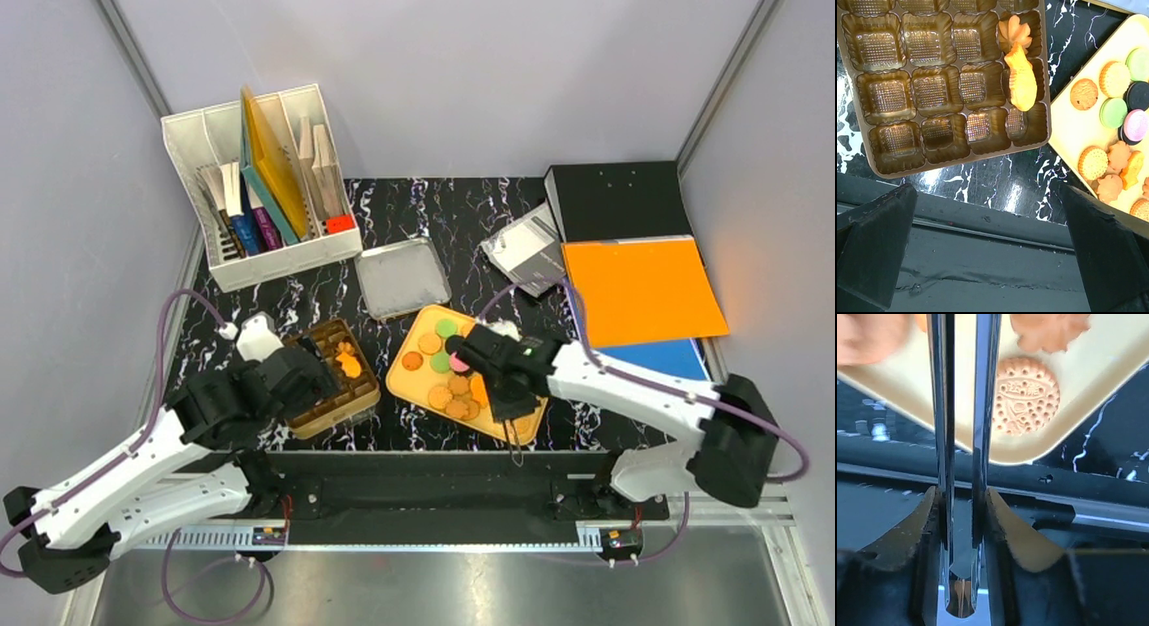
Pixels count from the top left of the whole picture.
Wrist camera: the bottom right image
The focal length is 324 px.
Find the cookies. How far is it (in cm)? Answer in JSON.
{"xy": [1027, 396], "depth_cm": 19.0}
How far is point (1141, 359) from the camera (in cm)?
18.3
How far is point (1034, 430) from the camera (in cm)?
20.7
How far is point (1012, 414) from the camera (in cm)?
19.7
